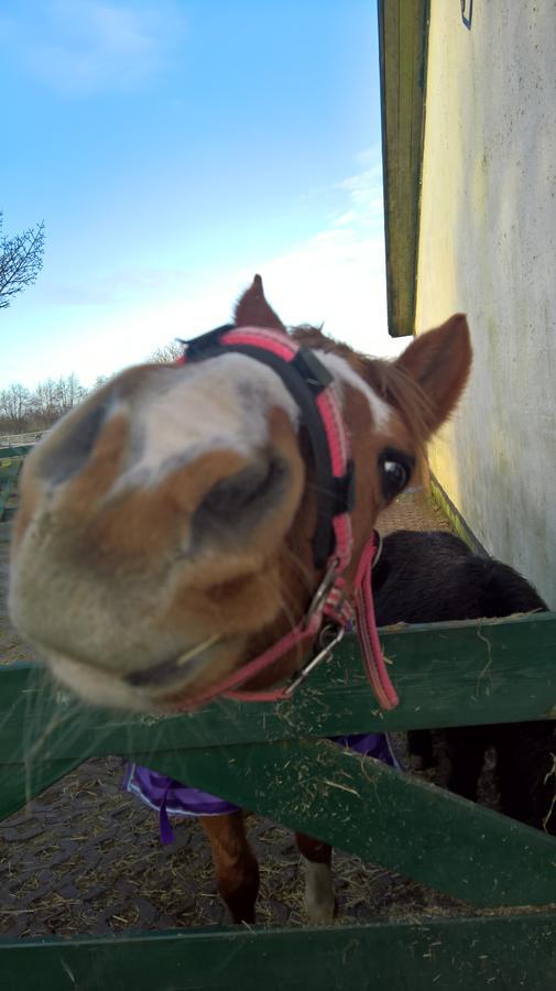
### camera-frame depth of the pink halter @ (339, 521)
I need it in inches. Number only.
23.2

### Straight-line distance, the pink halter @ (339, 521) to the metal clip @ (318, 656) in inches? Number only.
4.7

